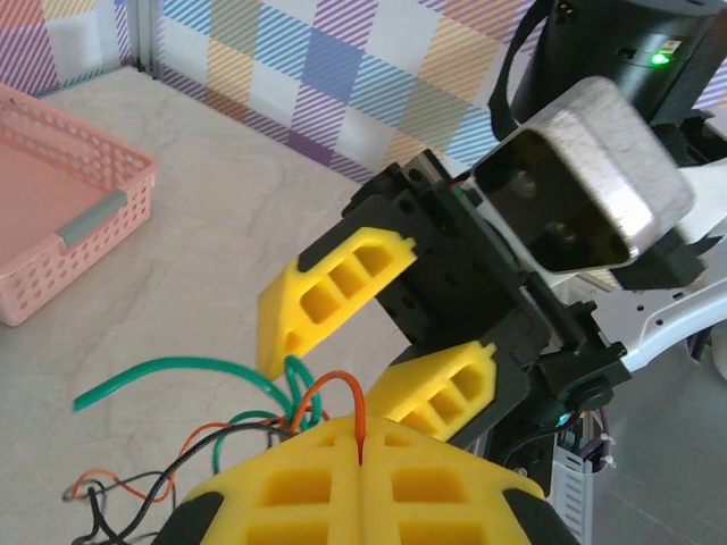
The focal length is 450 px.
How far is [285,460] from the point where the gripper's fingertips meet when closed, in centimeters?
2.4

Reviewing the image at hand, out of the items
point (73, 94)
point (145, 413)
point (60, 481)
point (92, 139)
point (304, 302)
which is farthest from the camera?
point (73, 94)

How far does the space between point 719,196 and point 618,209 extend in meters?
0.027

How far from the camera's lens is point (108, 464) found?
352mm

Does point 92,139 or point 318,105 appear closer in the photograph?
point 92,139

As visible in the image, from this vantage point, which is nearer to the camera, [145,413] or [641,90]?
[641,90]

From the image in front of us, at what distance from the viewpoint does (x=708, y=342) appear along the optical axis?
689 mm

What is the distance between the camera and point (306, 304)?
144mm

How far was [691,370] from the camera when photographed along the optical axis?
25.30 inches

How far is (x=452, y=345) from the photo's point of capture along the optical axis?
0.160 metres

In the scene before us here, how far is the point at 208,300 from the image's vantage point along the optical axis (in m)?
0.483

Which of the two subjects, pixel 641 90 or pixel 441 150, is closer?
pixel 641 90

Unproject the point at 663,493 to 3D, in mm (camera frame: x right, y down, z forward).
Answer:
(339, 242, 487)

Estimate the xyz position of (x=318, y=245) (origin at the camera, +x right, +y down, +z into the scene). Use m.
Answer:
(-0.012, -0.009, 0.140)

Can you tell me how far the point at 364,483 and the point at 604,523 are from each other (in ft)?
1.652

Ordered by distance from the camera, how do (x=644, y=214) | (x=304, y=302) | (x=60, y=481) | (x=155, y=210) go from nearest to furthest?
(x=644, y=214) → (x=304, y=302) → (x=60, y=481) → (x=155, y=210)

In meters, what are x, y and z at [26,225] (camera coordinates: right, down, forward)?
(-0.352, -0.052, 0.470)

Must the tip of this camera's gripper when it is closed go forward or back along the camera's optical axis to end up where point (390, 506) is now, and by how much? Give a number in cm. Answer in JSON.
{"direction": "back", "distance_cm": 3.3}

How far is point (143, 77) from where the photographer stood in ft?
2.401

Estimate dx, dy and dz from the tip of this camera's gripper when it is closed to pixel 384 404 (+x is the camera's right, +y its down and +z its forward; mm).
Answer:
(8, 9, 57)

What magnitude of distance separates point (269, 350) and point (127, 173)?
0.455 meters

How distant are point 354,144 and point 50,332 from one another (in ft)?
1.715

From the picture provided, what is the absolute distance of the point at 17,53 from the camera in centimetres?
59.8

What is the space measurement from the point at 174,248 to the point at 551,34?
453mm

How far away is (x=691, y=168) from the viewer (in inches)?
4.18

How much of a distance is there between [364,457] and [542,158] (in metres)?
0.081

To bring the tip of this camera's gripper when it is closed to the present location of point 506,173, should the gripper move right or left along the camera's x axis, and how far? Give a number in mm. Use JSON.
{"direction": "right", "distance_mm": 41}
